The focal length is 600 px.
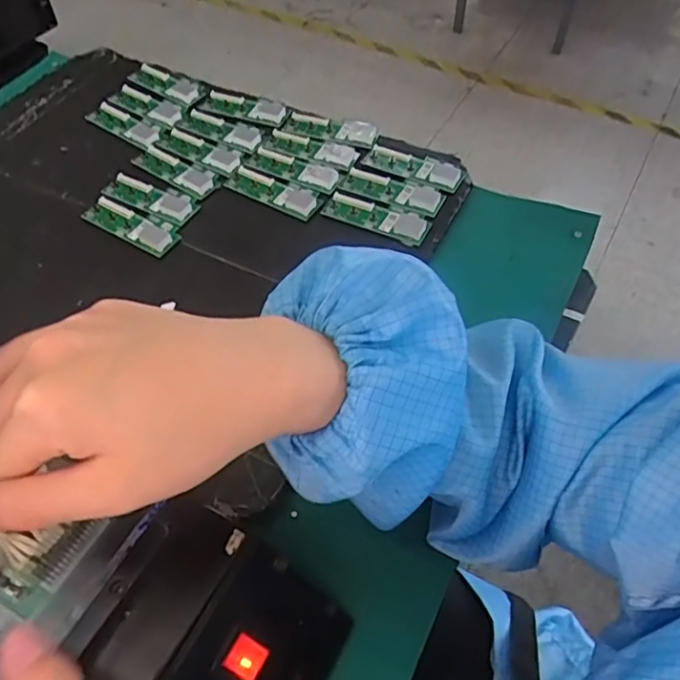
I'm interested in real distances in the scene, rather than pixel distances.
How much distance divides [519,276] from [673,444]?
0.985 feet

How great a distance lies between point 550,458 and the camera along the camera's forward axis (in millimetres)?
301

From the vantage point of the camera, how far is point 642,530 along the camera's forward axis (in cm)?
27.1

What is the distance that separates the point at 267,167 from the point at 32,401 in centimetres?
45.3

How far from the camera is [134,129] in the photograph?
25.44 inches

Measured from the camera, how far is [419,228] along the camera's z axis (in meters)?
0.547

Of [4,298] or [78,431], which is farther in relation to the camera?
[4,298]

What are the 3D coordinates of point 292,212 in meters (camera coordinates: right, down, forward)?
(-0.045, -0.121, 0.568)

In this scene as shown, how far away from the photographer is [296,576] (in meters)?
0.333

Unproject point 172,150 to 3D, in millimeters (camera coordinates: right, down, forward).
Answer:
(-177, -200, 629)

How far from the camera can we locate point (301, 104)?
2311mm

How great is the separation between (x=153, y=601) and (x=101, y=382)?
0.154 metres

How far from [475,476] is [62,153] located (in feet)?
1.870

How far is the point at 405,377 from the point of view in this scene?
243mm

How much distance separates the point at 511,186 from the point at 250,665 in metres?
1.889

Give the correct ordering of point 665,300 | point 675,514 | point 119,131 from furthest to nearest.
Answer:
point 665,300, point 119,131, point 675,514

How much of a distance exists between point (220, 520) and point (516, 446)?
0.167m

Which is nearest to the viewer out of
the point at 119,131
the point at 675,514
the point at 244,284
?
the point at 675,514

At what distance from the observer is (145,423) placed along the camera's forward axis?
20.8 centimetres

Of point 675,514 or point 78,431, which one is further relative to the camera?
point 675,514

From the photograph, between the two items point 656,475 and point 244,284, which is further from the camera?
point 244,284

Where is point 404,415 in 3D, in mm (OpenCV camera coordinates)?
(26, 31, 243)

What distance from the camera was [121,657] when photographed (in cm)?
29.1
